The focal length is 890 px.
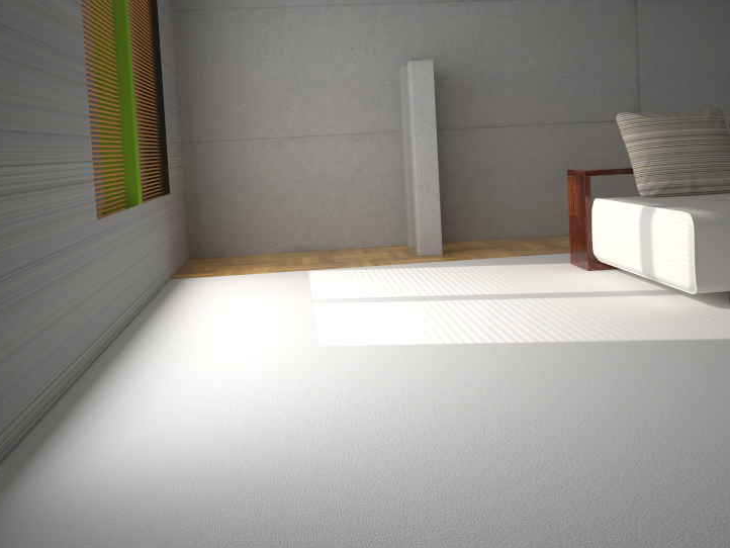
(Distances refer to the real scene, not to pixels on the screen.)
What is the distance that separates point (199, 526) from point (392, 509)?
0.51 m

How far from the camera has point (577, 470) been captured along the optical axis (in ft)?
8.61

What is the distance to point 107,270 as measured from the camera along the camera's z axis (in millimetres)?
4764

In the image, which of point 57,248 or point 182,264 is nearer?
point 57,248

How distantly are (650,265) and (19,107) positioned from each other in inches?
142

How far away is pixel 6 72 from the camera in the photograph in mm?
3183

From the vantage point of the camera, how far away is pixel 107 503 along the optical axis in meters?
2.61

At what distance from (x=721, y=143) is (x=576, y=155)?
2.60 meters

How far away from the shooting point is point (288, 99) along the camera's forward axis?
329 inches

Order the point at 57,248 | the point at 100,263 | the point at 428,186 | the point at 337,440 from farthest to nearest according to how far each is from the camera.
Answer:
the point at 428,186 > the point at 100,263 > the point at 57,248 > the point at 337,440

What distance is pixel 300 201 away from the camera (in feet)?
27.9

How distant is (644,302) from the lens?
16.6 feet

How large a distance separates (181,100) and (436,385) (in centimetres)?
548

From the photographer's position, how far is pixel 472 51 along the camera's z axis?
8.44m

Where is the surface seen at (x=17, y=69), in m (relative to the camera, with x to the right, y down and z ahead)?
(-1.29, -0.76, 3.32)

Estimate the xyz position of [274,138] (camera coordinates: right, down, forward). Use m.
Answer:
(-0.85, -1.28, 8.39)

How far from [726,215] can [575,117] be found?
405 centimetres

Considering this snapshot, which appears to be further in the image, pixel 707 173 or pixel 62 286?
pixel 707 173

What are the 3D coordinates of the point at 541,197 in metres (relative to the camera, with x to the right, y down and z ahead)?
(1.73, -0.75, 8.69)

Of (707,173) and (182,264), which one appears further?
(182,264)

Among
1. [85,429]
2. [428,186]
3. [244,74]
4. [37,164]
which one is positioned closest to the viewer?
[85,429]

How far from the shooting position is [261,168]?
8424mm

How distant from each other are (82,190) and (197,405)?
1.36 metres
